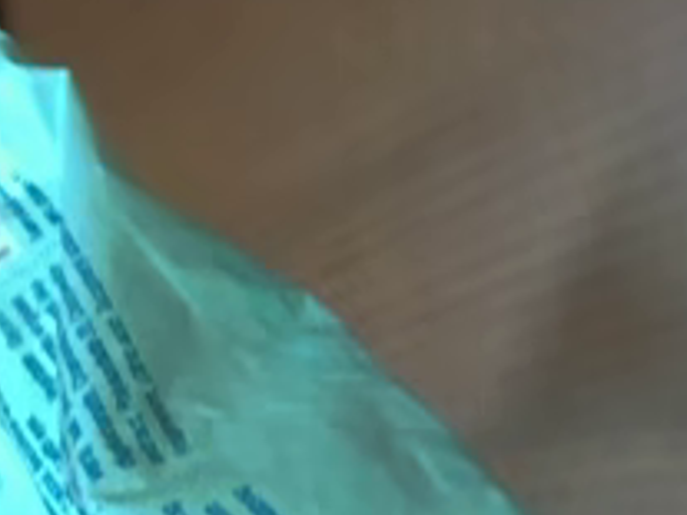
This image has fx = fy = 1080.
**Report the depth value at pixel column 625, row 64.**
Its depth is about 33.1 centimetres.

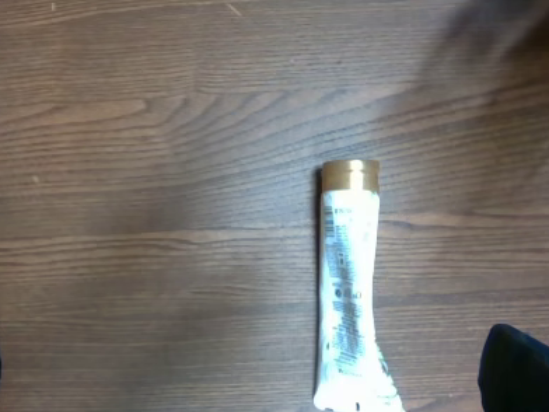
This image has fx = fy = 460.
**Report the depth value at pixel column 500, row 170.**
Its depth is about 43.5 centimetres.

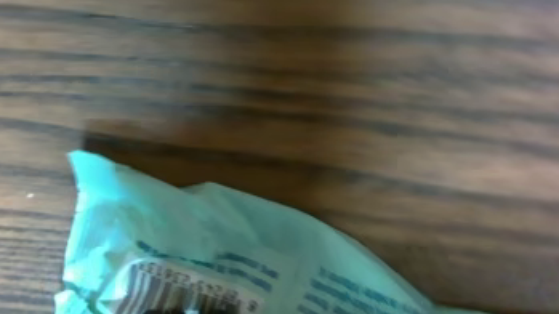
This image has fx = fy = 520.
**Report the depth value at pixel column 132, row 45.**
Its depth is about 8.9 centimetres.

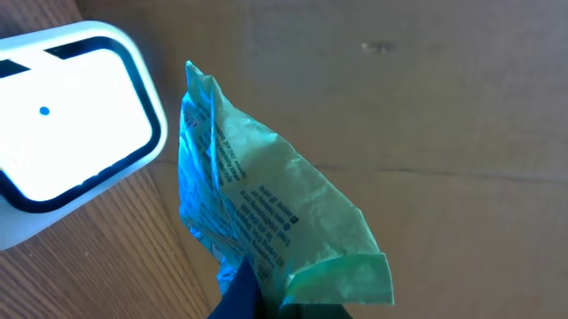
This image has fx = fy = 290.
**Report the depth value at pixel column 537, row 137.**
Its depth is about 20.1 centimetres.

